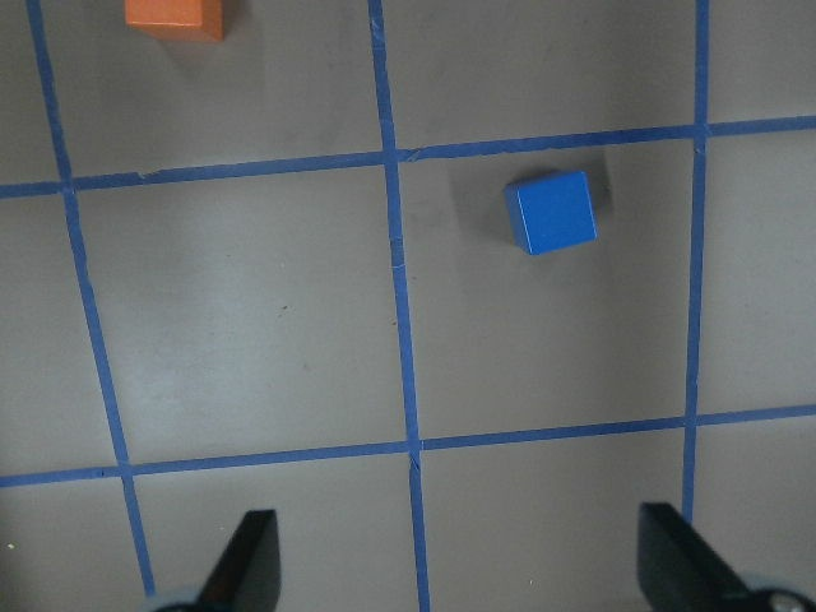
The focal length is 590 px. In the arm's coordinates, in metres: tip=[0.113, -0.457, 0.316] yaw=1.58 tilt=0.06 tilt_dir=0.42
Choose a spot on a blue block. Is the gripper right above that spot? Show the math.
Blue block: pixel (548, 207)
Spot straight below the gripper: (417, 313)
Error right in the picture ≈ 0.092 m
Error up in the picture ≈ 0.081 m
Picture right, in the arm's axes = (cos(yaw), sin(yaw)) = (cos(1.58), sin(1.58)) = (-0.009, 1.000)
Picture up, in the arm's axes = (-sin(yaw), cos(yaw)) = (-1.000, -0.009)
Move = error right × picture right + error up × picture up = 0.092 × (-0.009, 1.000) + 0.081 × (-1.000, -0.009) = (-0.082, 0.091) m
Goal = tip + move = (0.113, -0.457) + (-0.082, 0.091) = (0.031, -0.366) m
Distance to move = √((-0.082)² + 0.091²) = 0.122 m
Lined up (within 0.02 m)? 0.122 ≥ 0.02, so no
